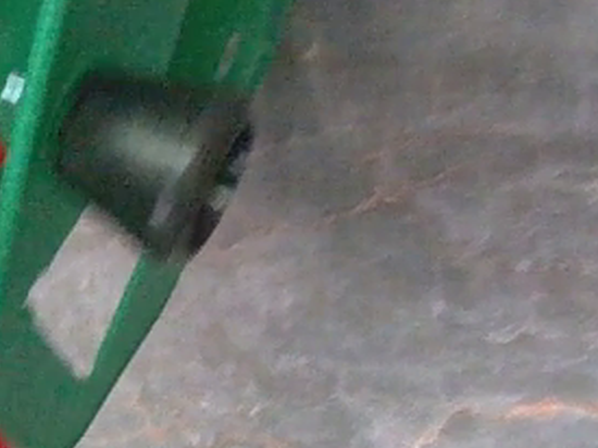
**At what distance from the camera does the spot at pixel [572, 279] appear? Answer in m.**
~0.318 meters

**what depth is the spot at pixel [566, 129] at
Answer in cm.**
~31.4 centimeters

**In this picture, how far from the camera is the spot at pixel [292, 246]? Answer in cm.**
~37.9 centimeters

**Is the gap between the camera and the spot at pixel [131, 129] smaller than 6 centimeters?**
nope

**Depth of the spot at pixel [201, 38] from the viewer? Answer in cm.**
~26.4 centimeters

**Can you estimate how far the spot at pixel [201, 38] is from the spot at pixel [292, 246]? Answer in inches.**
~5.4 inches

